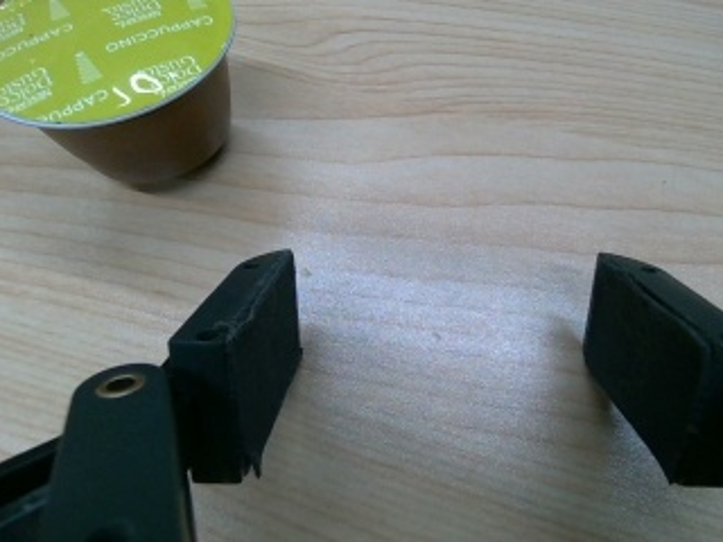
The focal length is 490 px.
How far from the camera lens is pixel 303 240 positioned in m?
0.122

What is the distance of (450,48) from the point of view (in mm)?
153

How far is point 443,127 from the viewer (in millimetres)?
137

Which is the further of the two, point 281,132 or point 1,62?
point 281,132

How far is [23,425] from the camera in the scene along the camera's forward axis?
10.4cm

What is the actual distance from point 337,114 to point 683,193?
0.096 meters

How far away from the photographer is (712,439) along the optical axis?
6.2 cm

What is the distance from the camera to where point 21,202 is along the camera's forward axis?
0.133 meters

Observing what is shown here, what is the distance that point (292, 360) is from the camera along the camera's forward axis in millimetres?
96

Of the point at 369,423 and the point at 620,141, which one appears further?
the point at 620,141

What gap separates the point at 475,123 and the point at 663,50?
0.070m

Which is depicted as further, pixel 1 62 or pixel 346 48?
pixel 346 48

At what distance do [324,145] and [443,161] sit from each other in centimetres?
3.3

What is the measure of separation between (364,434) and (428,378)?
17 millimetres

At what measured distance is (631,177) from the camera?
0.125 metres

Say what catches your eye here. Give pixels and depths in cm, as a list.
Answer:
- capsule (107, 84): 9.8 cm

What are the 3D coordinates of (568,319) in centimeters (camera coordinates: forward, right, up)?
(10.7, 4.7, -1.1)

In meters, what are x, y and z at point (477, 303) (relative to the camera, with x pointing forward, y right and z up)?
(0.110, 0.027, -0.007)
